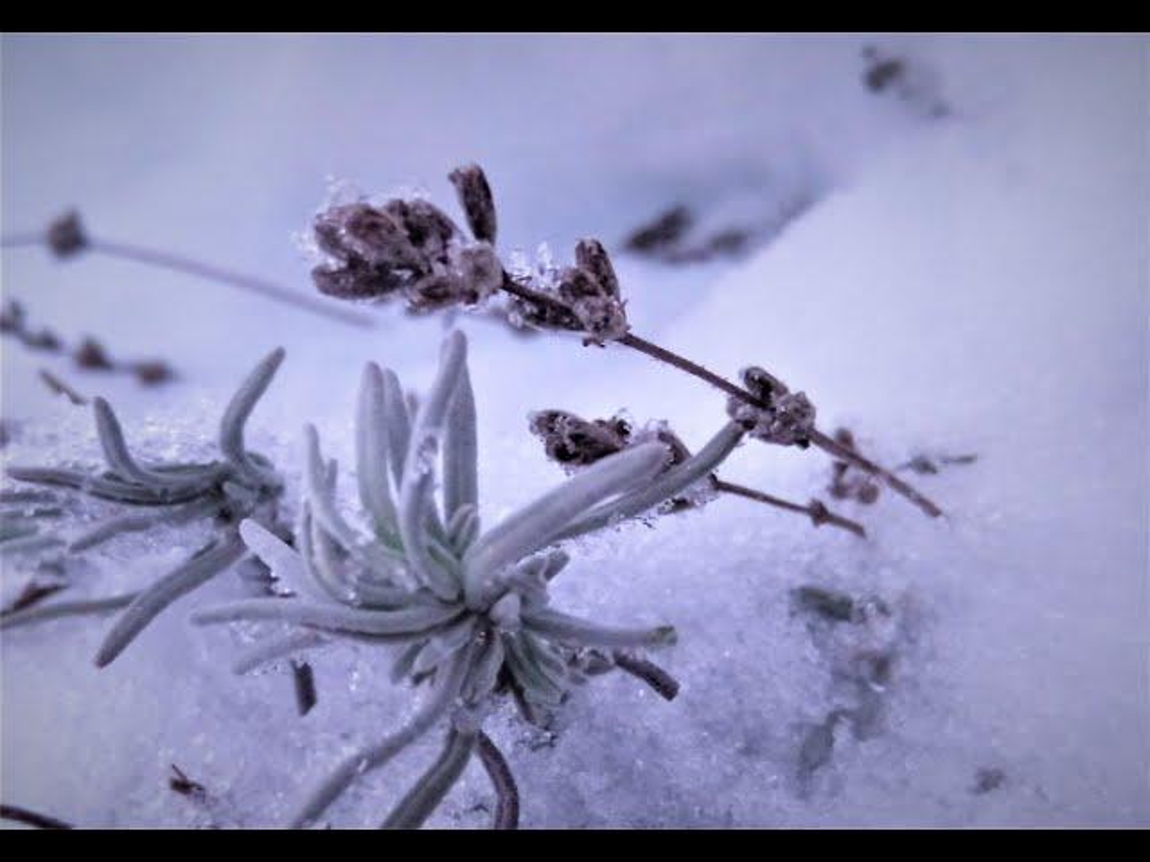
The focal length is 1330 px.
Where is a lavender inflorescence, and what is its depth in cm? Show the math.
Pixel: (622, 435)
Endpoints: (529, 421), (863, 532)
Span in the image = sqrt((863 - 529)^2 + (532 - 421)^2) = 352 px
Physical span ≈ 4.3 cm
Depth = focal length * physical span / span in the image = 1330 * 4.3 / 352 = 16.2 cm
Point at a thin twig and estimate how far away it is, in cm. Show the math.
Pixel: (734, 392)
Endpoints: (504, 273), (938, 510)
Span in the image = sqrt((938 - 504)^2 + (510 - 273)^2) = 494 px
Physical span ≈ 6.2 cm
Depth = focal length * physical span / span in the image = 1330 * 6.2 / 494 = 16.7 cm
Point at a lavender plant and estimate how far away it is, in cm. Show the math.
Pixel: (538, 300)
Endpoints: (327, 209), (937, 505)
Span in the image = sqrt((937 - 327)^2 + (505 - 209)^2) = 678 px
Physical span ≈ 7.8 cm
Depth = focal length * physical span / span in the image = 1330 * 7.8 / 678 = 15.3 cm
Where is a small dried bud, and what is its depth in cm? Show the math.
Pixel: (579, 437)
Endpoints: (530, 430), (626, 442)
Span in the image = sqrt((626 - 530)^2 + (442 - 430)^2) = 97 px
Physical span ≈ 1.2 cm
Depth = focal length * physical span / span in the image = 1330 * 1.2 / 97 = 16.5 cm
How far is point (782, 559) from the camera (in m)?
0.189
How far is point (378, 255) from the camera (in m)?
0.149
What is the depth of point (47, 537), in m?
0.187
